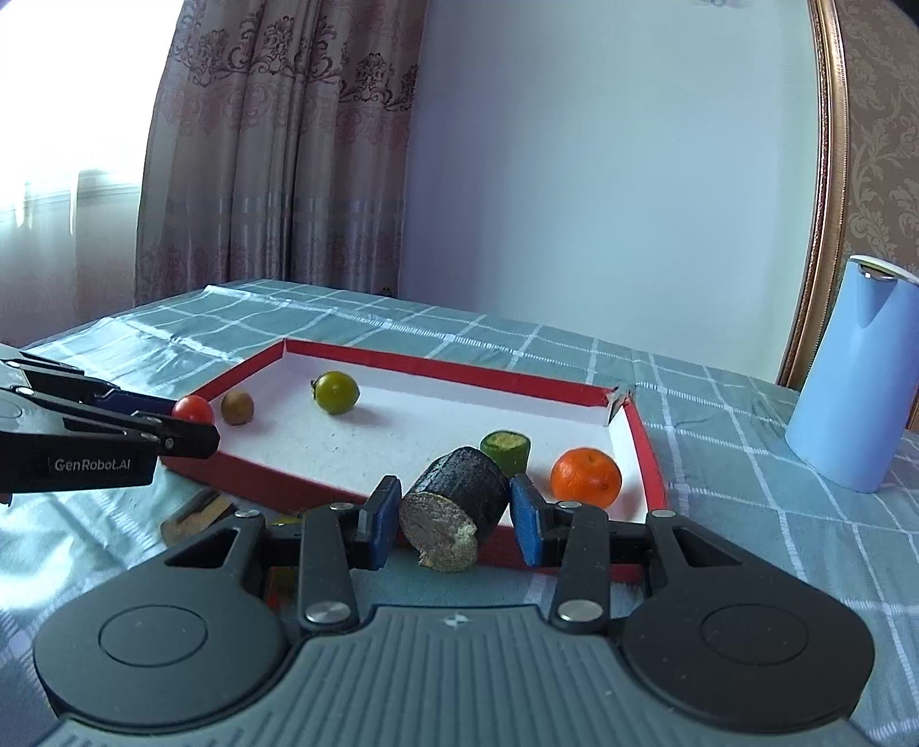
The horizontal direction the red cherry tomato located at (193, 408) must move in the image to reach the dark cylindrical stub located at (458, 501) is right.
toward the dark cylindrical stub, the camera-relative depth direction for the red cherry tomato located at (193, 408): closer
